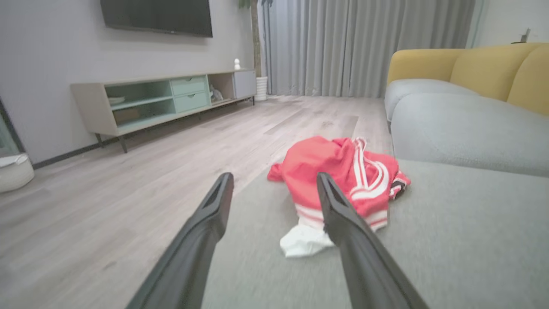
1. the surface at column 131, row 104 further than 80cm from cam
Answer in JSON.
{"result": true}
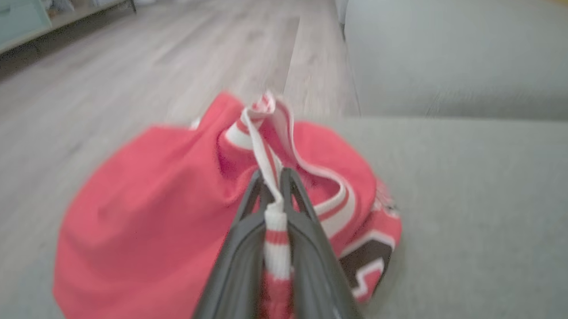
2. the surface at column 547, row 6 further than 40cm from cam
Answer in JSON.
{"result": true}
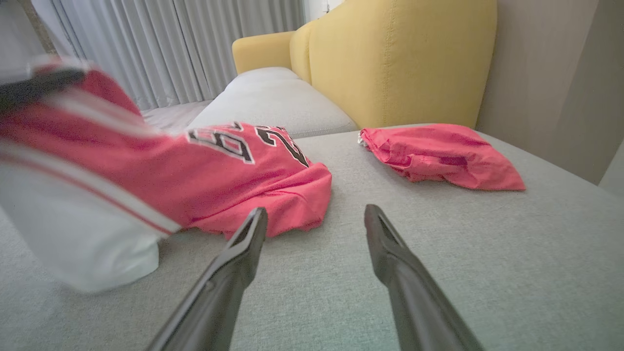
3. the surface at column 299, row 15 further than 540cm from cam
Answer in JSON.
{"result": false}
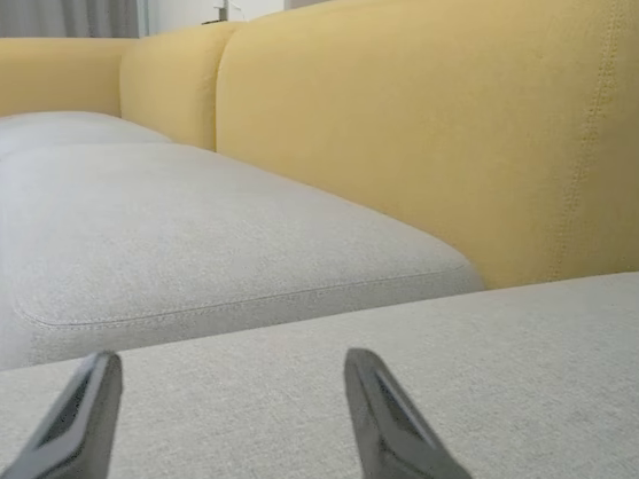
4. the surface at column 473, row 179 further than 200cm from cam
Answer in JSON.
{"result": false}
